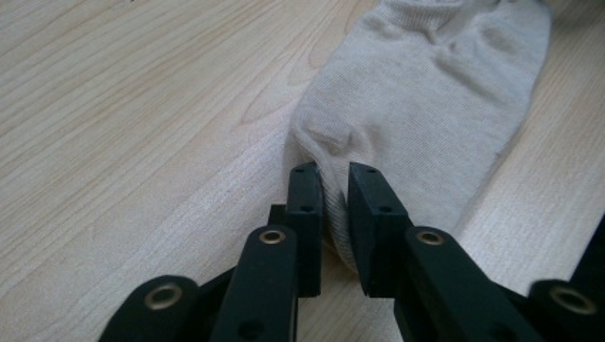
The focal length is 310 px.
**Question:** Can you tell if the sock at (x=428, y=107) is more than 90 millimeters away from the camera?
(A) Yes
(B) No
**Answer:** (A) Yes

**Question:** In this picture, how far from the camera is the spot at pixel (x=364, y=218)?
(A) 81 millimeters
(B) 114 millimeters
**Answer:** (A) 81 millimeters

**Question:** When you look at this photo, can you tell me which of the two, the spot at pixel (x=575, y=143) or the spot at pixel (x=471, y=197), is positioned farther away from the camera that took it?
(A) the spot at pixel (x=471, y=197)
(B) the spot at pixel (x=575, y=143)
**Answer:** (B) the spot at pixel (x=575, y=143)

